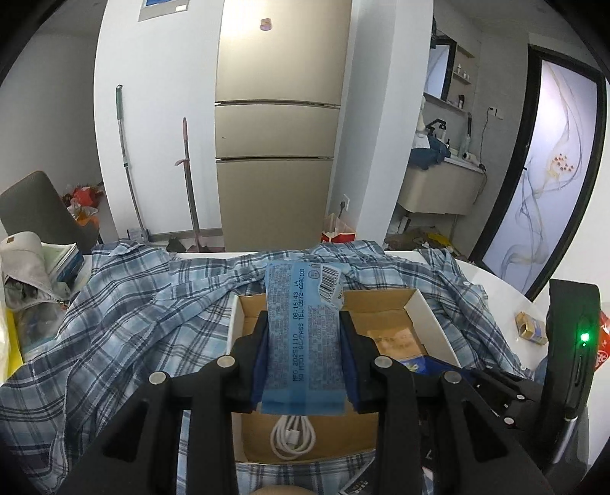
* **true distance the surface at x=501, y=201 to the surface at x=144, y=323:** 85.9 inches
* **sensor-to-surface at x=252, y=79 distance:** 27.4 inches
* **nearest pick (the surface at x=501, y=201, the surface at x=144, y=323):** The surface at x=144, y=323
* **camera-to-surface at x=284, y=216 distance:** 44.6 inches
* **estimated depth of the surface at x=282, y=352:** 4.1 inches
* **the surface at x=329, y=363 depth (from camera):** 4.2 inches
